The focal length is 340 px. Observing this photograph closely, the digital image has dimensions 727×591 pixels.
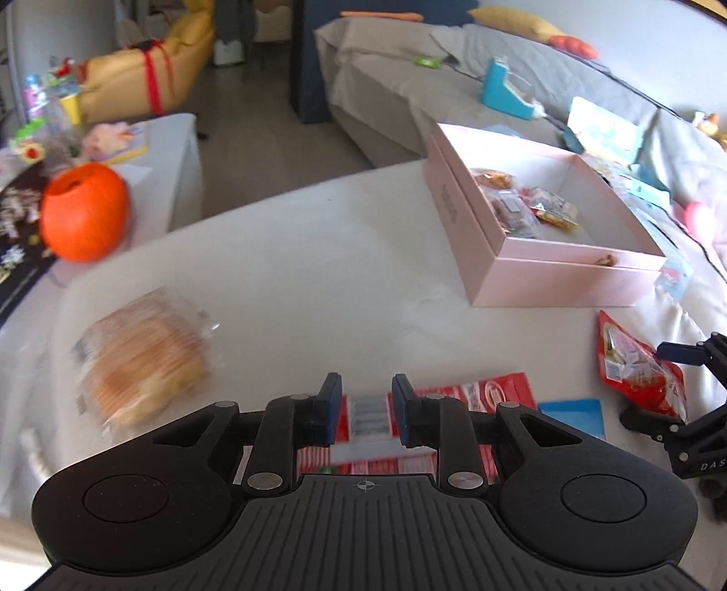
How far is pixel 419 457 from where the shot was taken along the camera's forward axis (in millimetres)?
167

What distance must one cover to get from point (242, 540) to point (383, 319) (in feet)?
0.637

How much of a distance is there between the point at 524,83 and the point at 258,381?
3.610ft

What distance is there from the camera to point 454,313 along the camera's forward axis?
0.795 feet

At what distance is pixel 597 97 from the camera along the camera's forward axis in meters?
0.821

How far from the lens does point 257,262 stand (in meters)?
0.256

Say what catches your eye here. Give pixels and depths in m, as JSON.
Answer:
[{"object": "red pouch", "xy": [636, 363], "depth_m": 0.201}, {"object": "open pink box", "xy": [545, 277], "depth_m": 0.226}, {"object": "red striped packet", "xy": [477, 390], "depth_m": 0.189}]

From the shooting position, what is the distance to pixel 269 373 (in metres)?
0.198

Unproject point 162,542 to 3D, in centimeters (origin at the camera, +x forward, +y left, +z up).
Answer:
(3.8, 3.4, -4.0)

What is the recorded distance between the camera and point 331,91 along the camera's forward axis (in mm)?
1400

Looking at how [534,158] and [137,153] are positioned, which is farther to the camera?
[137,153]

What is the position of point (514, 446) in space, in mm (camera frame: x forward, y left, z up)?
(73, -37, -36)

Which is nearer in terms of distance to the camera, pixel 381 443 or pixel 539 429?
pixel 539 429

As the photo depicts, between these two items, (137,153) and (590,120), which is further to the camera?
(590,120)

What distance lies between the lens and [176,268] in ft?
0.802

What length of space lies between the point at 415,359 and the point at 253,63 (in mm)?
3644

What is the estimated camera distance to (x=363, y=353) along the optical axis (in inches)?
8.39

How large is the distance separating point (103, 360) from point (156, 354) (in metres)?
0.034
